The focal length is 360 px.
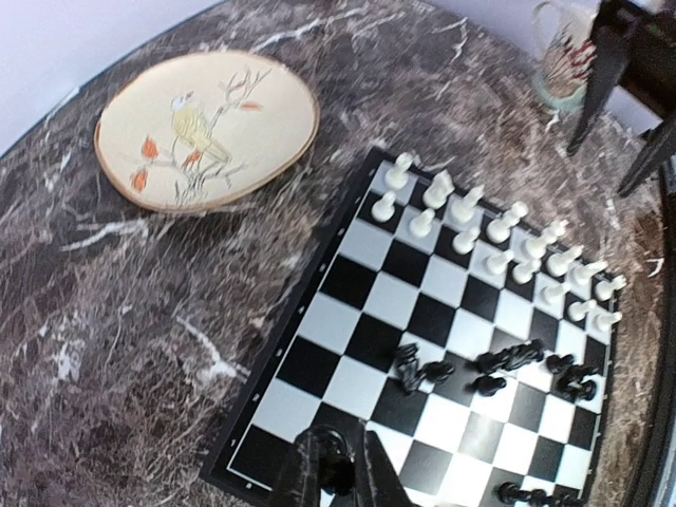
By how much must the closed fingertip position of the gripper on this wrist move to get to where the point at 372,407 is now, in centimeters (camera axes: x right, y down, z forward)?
(2.4, 4.0, 11.7)

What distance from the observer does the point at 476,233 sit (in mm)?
254

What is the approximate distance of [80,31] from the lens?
29.3 centimetres

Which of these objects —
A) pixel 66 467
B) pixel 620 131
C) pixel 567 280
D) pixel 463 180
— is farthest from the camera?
pixel 620 131

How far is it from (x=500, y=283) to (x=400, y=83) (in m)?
0.25

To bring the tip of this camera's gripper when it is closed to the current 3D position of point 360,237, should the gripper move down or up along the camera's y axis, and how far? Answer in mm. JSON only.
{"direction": "up", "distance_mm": 67}

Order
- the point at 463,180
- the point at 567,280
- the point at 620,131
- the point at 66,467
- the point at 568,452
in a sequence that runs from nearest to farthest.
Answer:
1. the point at 66,467
2. the point at 568,452
3. the point at 567,280
4. the point at 463,180
5. the point at 620,131

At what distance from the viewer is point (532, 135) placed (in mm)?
375

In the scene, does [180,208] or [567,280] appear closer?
[180,208]

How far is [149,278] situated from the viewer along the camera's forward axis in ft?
0.80

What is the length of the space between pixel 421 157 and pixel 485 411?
227 mm

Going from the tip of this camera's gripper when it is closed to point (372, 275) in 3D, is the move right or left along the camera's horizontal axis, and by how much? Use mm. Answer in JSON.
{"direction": "right", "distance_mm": 27}

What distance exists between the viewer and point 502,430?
21.0 cm

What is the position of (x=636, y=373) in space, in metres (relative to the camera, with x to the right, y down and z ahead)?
(0.305, 0.117, 0.257)

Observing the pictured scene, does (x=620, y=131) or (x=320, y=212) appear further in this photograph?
(x=620, y=131)

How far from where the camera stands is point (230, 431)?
193 millimetres

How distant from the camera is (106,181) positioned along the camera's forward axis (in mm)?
273

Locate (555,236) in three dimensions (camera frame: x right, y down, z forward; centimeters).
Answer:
(17.7, -1.5, 24.7)

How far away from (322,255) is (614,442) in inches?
12.25

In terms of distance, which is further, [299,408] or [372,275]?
[372,275]

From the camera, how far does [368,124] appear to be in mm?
337

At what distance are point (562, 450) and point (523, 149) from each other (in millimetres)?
311

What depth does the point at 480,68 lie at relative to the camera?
42.4 cm

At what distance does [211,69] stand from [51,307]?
27.0cm

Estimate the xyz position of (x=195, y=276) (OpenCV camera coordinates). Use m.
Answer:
(-0.096, 0.015, 0.249)

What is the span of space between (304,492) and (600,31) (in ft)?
0.79

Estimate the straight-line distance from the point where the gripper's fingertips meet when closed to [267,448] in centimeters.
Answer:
12.2
